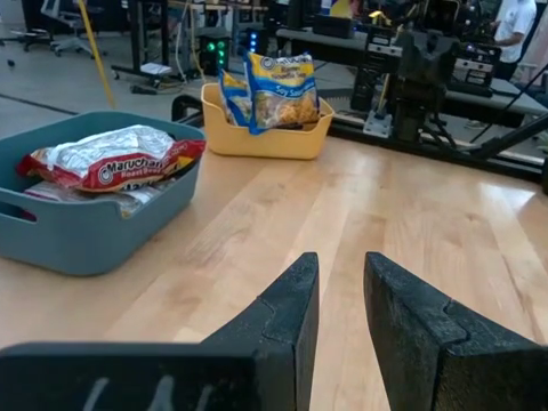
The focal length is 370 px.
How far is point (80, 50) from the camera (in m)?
4.791
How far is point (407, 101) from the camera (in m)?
0.688
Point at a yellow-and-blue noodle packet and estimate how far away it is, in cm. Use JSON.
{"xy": [280, 78], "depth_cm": 52.7}
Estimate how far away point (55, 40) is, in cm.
474.7
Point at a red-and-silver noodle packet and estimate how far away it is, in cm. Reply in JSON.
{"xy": [118, 160], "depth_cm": 31.8}
